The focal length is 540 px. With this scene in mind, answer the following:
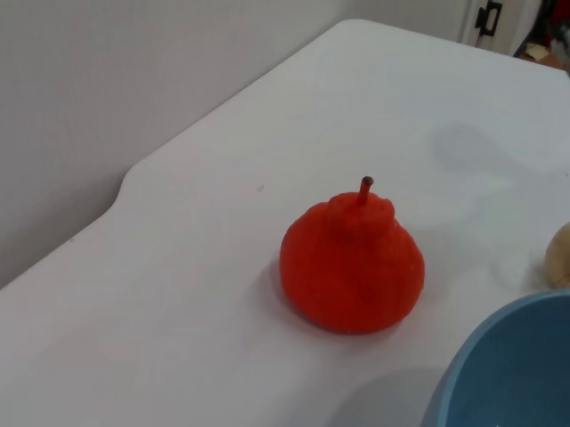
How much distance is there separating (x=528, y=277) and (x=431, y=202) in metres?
0.088

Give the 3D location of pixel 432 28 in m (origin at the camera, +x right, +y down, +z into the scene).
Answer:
(0.282, -0.345, 1.008)

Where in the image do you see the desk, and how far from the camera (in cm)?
(179, 293), 33.8 cm

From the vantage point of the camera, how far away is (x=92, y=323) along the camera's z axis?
320mm

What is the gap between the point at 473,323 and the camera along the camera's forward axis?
1.064ft

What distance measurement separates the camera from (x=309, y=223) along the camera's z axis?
0.312 m

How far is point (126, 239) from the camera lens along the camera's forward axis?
37.4 cm

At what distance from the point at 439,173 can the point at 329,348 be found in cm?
19.3

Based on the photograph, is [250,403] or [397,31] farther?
[397,31]

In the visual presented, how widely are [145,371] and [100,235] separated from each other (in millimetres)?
119

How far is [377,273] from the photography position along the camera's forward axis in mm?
293

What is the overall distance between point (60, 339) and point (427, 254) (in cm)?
23.5

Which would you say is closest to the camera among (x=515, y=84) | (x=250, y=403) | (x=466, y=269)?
(x=250, y=403)

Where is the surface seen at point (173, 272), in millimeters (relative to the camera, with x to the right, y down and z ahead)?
(-68, 37, 351)

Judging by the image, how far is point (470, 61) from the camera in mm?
581

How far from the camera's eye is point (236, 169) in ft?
1.427

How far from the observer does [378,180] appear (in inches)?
16.77

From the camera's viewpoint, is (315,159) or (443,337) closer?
(443,337)

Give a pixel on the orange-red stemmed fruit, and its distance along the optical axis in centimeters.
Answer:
(352, 265), 29.2 centimeters
